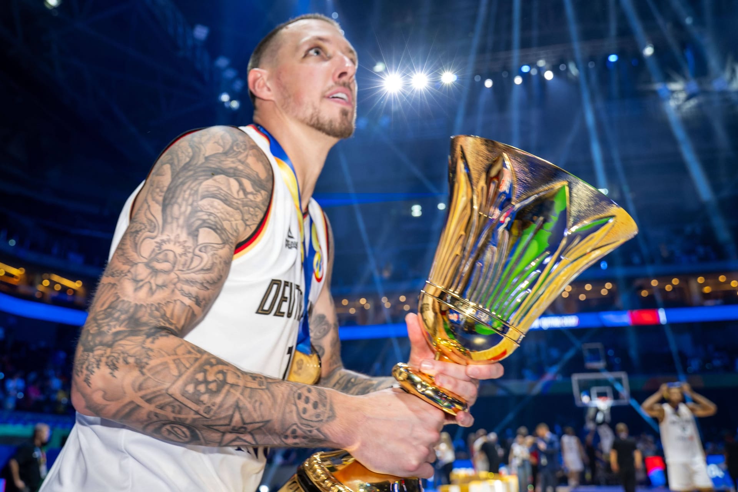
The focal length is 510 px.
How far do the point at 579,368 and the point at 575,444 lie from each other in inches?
372

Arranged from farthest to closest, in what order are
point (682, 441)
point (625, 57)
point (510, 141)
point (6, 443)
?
point (510, 141) → point (625, 57) → point (6, 443) → point (682, 441)

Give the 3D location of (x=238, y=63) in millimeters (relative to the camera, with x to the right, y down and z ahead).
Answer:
(-2569, -3593, 10070)

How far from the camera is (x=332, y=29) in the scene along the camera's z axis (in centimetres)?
160

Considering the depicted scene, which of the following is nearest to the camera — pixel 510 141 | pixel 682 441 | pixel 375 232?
pixel 682 441

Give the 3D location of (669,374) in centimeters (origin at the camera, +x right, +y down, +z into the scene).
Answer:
(1008, 431, 1714)

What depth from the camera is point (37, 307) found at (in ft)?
50.8

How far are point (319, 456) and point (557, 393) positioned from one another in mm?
19478

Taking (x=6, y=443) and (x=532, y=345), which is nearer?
(x=6, y=443)

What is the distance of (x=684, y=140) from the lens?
1666 centimetres

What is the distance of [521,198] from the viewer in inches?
36.2

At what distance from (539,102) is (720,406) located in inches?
501

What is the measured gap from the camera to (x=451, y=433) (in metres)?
18.8

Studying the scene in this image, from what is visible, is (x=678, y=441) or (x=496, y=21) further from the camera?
(x=496, y=21)

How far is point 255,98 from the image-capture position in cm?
157

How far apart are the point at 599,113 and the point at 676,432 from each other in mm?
11758

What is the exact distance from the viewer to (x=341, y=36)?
1607 millimetres

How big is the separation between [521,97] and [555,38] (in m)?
3.55

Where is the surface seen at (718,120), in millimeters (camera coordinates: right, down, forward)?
(11051, -3979, 16125)

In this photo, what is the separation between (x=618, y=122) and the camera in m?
16.6

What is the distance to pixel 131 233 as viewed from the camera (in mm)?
939

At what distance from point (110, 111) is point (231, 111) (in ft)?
8.67

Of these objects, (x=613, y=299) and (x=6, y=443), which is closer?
(x=6, y=443)
